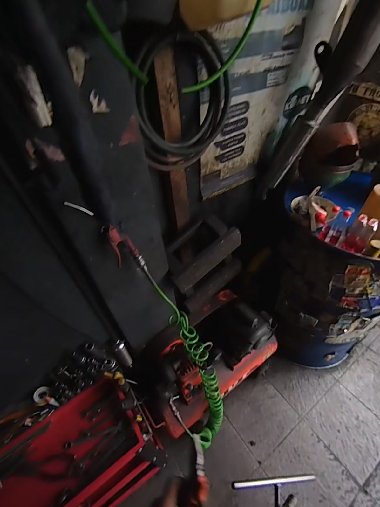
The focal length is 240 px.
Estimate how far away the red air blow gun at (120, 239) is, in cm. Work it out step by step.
Edge pixels: (107, 231), (121, 265)
Actual size ≈ 9.3 cm
Size in the image = √((121 - 107)² + (265 - 231)²) = 37 px
Distance from the camera = focal length · actual size / size in the image = 240 · 9.3 / 37 = 60.3 cm
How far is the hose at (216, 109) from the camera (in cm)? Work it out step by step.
Edge pixels: (179, 30), (179, 169)
Actual size ≈ 34.9 cm
Size in the image = 169 - 30 = 139 px
Distance from the camera = focal length · actual size / size in the image = 240 · 34.9 / 139 = 60.3 cm
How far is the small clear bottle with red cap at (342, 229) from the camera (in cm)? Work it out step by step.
Edge pixels: (346, 209), (333, 245)
Actual size ≈ 12.5 cm
Size in the image = √((346 - 333)² + (245 - 209)²) = 38 px
Distance from the camera = focal length · actual size / size in the image = 240 · 12.5 / 38 = 78.9 cm
